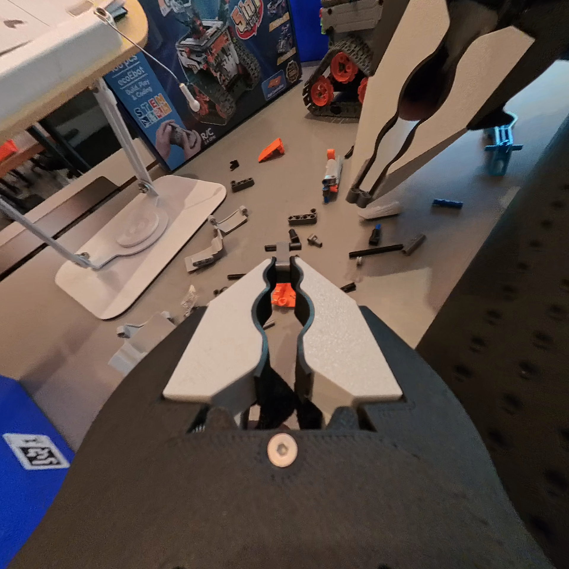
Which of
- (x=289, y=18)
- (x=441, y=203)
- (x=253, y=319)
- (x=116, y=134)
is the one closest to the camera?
(x=253, y=319)

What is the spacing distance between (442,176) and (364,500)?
0.29 m

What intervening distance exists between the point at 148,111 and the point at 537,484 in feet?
1.69

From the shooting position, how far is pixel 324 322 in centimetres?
8.7

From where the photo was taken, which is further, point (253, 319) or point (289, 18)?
point (289, 18)

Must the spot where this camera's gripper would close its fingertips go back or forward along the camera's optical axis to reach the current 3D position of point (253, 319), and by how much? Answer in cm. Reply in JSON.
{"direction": "back", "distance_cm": 6.3}

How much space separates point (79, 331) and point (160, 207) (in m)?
0.19

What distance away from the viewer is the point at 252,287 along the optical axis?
0.346ft

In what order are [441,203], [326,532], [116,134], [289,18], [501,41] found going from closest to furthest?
[326,532], [501,41], [441,203], [116,134], [289,18]

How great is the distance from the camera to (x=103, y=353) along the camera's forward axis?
0.786 feet

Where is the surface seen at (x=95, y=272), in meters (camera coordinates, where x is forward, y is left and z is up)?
(0.307, 0.243, 0.015)

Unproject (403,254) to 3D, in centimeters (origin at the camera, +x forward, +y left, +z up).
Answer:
(21.2, -10.6, 2.7)

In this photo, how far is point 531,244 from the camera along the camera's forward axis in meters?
0.17

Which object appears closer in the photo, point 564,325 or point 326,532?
point 326,532

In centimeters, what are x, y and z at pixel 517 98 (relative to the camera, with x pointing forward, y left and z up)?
(28.0, -27.3, 21.8)

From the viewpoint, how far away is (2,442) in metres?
0.16

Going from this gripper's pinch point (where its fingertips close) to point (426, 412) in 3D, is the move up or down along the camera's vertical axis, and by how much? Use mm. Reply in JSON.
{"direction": "down", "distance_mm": 47}

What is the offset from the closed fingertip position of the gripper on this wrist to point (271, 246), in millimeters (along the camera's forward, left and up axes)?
(1, 9, 9)

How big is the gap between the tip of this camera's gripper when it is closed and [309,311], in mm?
64

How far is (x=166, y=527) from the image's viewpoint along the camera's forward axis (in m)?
0.04

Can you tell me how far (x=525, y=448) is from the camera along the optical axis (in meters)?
0.12

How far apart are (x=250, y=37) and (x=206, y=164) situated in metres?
0.20

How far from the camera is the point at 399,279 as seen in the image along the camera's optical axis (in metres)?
0.20

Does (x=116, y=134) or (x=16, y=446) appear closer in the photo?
(x=16, y=446)

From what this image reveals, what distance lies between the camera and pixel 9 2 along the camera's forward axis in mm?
181

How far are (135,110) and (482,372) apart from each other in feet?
1.56

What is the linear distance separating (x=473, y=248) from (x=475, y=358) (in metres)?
0.10
